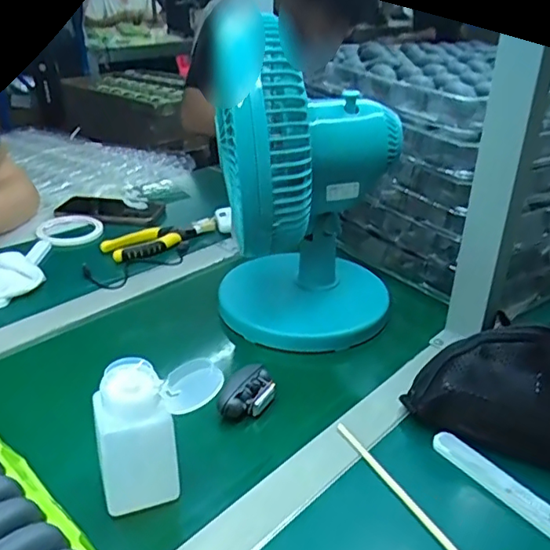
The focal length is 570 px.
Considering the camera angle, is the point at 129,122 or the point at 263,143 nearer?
the point at 263,143

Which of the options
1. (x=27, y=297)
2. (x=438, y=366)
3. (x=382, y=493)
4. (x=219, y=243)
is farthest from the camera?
(x=219, y=243)

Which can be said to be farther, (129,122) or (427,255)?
(129,122)

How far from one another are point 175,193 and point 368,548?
2.419 ft

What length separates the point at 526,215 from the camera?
2.035 ft

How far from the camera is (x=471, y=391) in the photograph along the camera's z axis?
461mm

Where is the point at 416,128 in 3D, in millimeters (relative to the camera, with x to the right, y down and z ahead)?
(167, -173, 668)

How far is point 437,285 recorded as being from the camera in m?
0.71

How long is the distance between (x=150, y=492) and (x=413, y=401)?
0.23 metres

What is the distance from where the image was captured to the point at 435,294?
0.69 metres

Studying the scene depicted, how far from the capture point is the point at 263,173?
474 millimetres

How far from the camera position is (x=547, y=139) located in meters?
0.63

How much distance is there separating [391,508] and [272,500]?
8.8 centimetres

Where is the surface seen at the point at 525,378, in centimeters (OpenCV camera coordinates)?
(20.2, 8.4, 45.7)

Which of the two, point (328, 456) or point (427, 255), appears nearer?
point (328, 456)

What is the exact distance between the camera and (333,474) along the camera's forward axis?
45.0cm

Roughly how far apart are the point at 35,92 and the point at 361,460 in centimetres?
198.4

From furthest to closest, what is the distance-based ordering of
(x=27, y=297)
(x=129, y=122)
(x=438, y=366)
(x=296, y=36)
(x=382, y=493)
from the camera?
(x=129, y=122) > (x=296, y=36) > (x=27, y=297) > (x=438, y=366) > (x=382, y=493)

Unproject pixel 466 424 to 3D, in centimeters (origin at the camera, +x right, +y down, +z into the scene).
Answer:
(15.8, 12.4, 46.6)

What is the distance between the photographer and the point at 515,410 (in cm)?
45.1

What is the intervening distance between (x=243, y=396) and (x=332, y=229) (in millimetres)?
230

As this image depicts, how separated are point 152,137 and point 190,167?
80.1cm

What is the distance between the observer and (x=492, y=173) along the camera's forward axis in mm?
544
